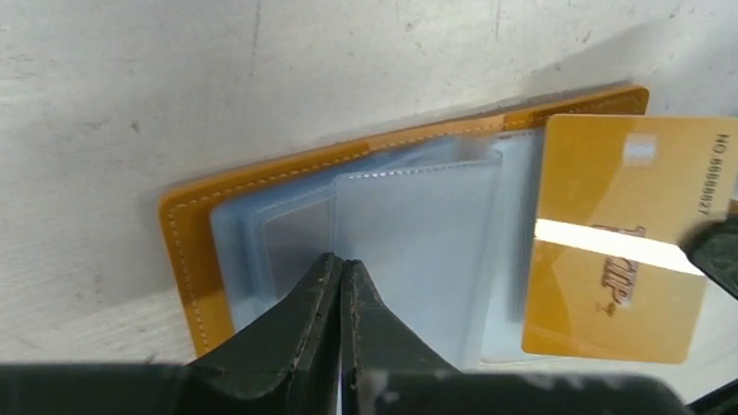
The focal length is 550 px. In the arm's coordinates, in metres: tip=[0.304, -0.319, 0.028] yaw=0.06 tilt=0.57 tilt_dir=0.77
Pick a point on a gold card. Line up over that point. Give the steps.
Gold card: pixel (641, 171)
Spot straight below the gripper: (328, 250)
Error right in the image: about 0.091 m
Error up in the image: about 0.017 m
Image right, in the arm's axes = (cos(yaw), sin(yaw)) = (cos(0.06), sin(0.06)) = (0.998, 0.060)
Image up, in the arm's axes = (-sin(yaw), cos(yaw)) = (-0.060, 0.998)
Move = error right * image right + error up * image up = 0.091 * (0.998, 0.060) + 0.017 * (-0.060, 0.998) = (0.090, 0.022) m
New position = tip + move = (0.304, -0.319) + (0.090, 0.022) = (0.394, -0.297) m
Length of the move = sqrt(0.090^2 + 0.022^2) = 0.093 m
Lined up before the move (within 0.02 m)? 0.093 >= 0.02, so no
